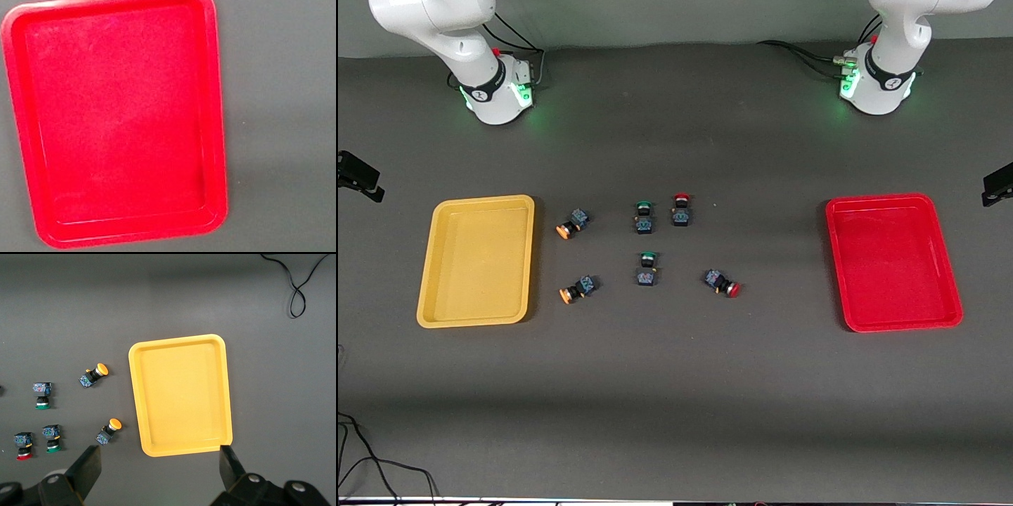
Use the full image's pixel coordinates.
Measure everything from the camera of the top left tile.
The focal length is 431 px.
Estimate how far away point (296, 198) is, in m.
0.614
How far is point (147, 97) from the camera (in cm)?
57.5
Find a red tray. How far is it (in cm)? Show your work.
Pixel: (17, 130)
Opposite edges: (18, 131), (222, 105)
Apparent size = sqrt((222 - 18)^2 + (131 - 105)^2) = 206 px
True size: about 26.8 cm
Distance = focal length * true size / apparent size = 431 * 26.8 / 206 = 56.1 cm
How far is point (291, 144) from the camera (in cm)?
59.4
